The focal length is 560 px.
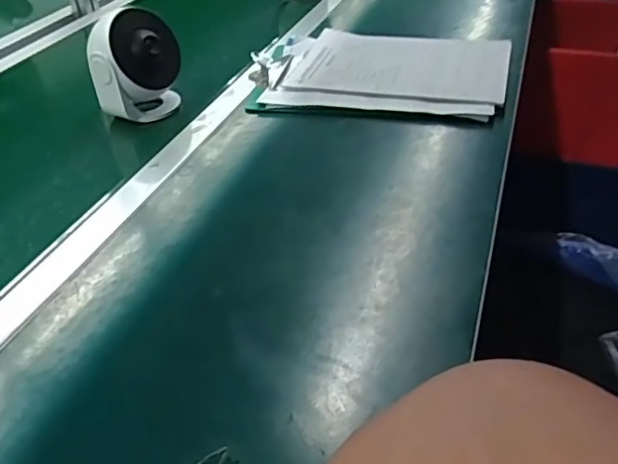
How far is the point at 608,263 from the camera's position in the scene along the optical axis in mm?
1141

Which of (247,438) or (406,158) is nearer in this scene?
(247,438)

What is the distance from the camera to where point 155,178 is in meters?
0.62

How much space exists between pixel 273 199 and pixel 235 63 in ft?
1.22

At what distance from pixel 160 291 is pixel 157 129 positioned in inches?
13.22

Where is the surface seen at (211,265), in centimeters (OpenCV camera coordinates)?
(-8.9, 3.1, 51.1)

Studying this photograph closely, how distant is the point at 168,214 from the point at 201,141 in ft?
0.49

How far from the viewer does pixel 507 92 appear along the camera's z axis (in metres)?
0.73

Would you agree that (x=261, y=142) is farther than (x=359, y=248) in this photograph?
Yes

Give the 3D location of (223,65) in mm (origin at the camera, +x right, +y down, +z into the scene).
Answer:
(-133, -258, 868)

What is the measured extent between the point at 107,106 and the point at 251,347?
0.44m

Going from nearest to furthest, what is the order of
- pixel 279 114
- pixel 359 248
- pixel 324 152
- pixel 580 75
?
pixel 359 248 → pixel 324 152 → pixel 279 114 → pixel 580 75

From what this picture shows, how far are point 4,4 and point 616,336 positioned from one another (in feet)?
5.18

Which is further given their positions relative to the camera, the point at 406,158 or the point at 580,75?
the point at 580,75

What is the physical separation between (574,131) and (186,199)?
121.0cm

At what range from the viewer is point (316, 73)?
0.80 meters

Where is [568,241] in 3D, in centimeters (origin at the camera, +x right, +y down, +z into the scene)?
(53.8, 2.0, 119.9)

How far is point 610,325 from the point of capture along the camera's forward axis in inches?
46.66

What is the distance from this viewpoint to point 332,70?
804 millimetres

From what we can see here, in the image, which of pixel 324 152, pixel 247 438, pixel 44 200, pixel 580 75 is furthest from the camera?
pixel 580 75

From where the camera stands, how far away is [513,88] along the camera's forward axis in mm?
736

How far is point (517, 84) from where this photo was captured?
748 millimetres

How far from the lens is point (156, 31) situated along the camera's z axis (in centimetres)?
71.3
